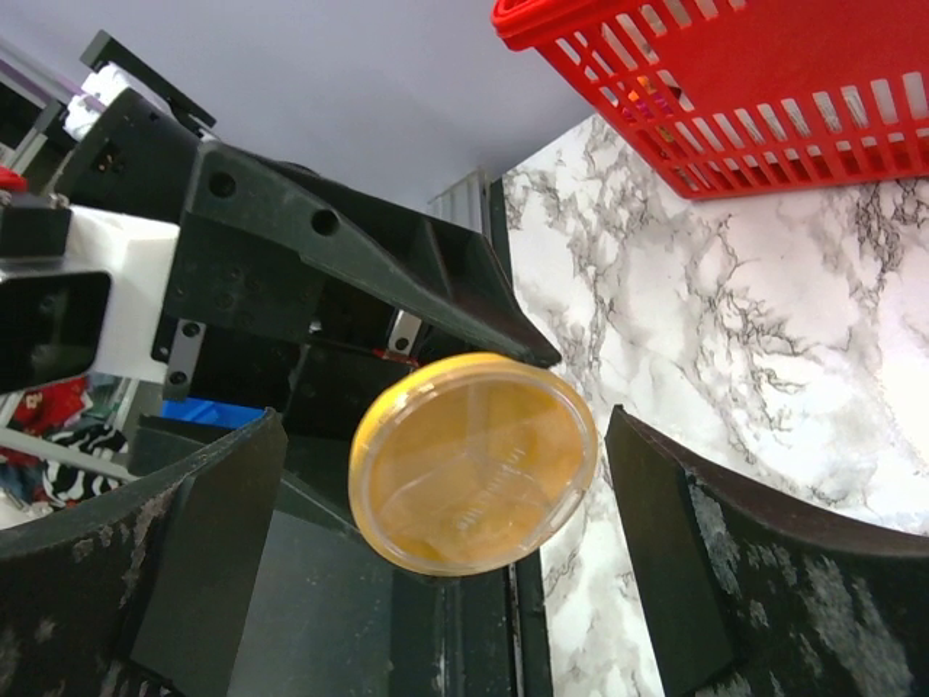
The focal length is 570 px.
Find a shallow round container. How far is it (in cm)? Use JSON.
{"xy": [472, 465], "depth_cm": 17.7}
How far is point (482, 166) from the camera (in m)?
0.765
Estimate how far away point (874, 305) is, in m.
0.372
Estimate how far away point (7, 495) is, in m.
1.736
